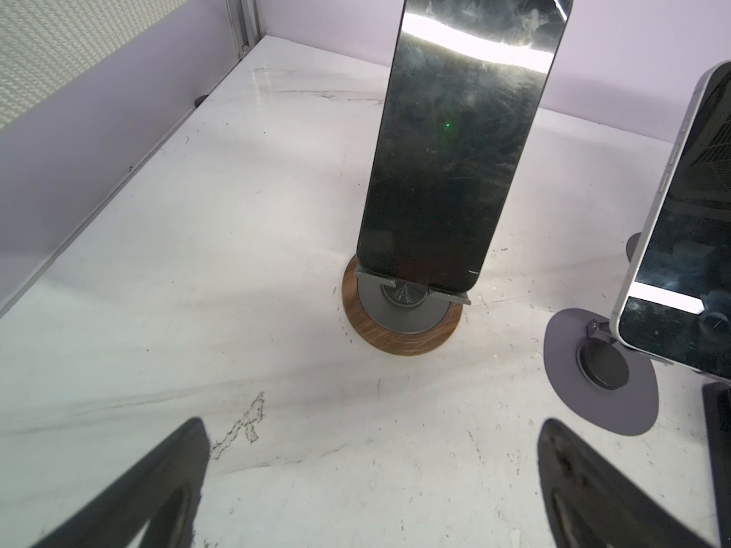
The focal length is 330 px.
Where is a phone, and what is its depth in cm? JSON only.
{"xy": [483, 21], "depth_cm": 14.6}
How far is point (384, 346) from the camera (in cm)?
23.2
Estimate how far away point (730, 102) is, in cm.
16.6
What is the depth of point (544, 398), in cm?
22.7
